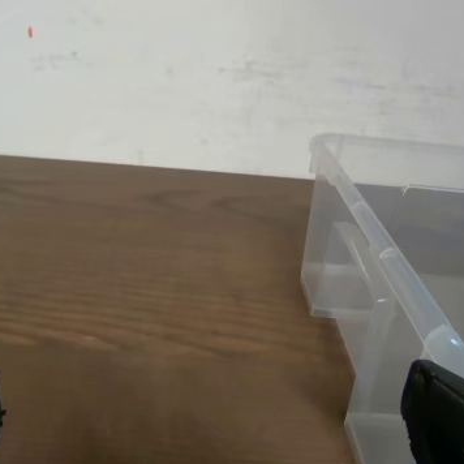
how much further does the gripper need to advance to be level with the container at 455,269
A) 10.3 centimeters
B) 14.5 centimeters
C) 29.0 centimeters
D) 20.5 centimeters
C)
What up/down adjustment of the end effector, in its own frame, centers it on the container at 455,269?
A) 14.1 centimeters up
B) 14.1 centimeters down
B)
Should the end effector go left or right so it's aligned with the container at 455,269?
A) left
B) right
B)
